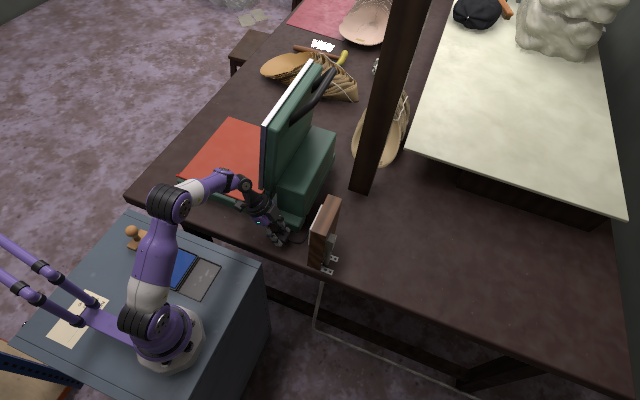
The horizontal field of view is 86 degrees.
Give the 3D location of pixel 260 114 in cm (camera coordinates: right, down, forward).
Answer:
(-22.8, -32.8, 131.4)

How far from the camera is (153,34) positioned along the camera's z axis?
9.221 ft

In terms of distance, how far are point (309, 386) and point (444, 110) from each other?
4.007ft

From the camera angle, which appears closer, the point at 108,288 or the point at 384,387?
the point at 108,288

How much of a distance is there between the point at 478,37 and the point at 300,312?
56.99 inches

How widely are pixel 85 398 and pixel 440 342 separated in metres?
1.505

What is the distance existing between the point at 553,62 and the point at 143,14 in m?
3.120

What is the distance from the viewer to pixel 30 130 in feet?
6.960

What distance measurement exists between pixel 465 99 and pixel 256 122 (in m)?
0.776

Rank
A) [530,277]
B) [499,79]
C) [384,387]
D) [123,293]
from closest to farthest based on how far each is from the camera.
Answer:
[123,293]
[530,277]
[499,79]
[384,387]

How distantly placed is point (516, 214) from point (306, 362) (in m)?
1.030

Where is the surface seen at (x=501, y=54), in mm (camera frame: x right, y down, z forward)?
(769, -616, 1449)

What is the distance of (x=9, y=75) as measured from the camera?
2394 millimetres

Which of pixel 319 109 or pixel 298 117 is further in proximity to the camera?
pixel 319 109

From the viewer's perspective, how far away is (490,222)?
3.629 feet

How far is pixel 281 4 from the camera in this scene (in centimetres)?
321.5

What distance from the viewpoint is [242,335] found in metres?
1.049

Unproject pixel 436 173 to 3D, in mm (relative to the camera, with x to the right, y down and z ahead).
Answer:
(412, -94, 1209)

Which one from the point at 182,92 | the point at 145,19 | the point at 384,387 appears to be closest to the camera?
the point at 384,387

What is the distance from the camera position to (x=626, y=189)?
73.81 inches

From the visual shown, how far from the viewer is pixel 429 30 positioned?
1.773 meters

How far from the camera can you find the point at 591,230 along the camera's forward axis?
110.2cm

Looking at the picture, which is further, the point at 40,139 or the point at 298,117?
the point at 40,139
